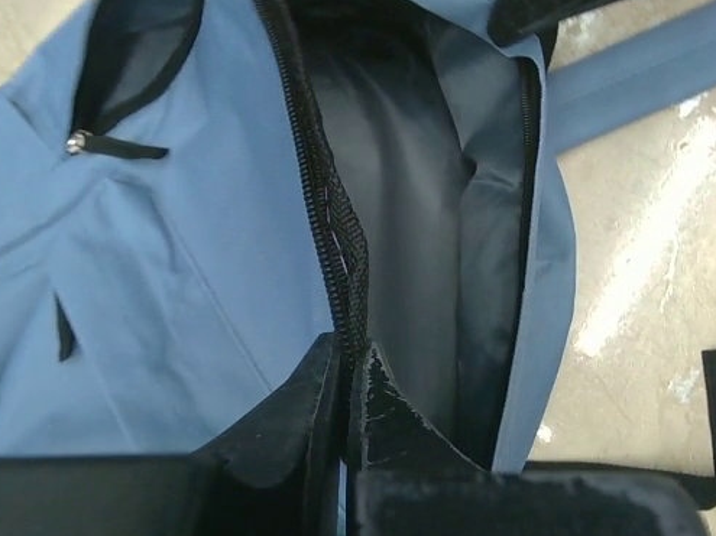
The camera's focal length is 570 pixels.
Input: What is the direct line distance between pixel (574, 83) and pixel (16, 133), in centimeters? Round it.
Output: 32
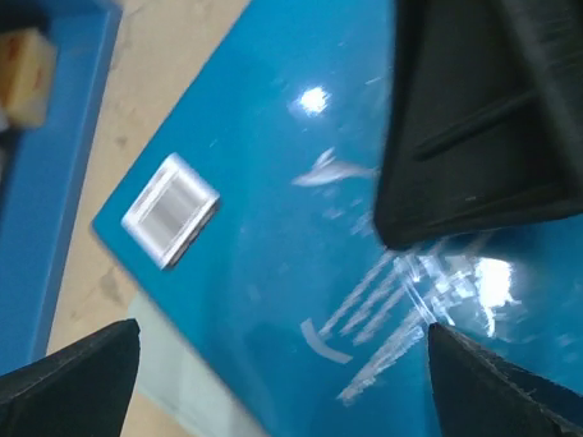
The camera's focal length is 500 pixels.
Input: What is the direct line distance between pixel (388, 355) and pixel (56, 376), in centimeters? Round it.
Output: 10
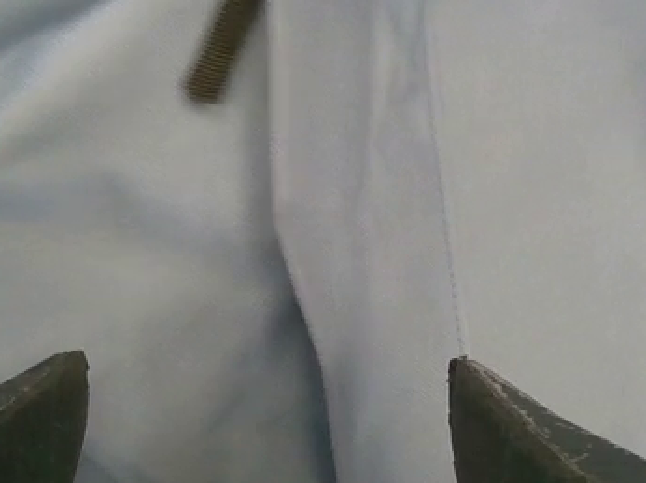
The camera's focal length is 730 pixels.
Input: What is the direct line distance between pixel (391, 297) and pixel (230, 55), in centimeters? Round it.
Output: 7
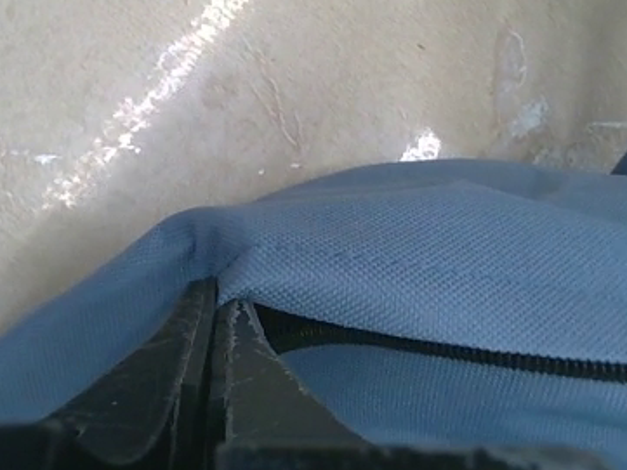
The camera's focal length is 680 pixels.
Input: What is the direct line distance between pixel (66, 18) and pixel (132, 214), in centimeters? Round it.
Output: 6
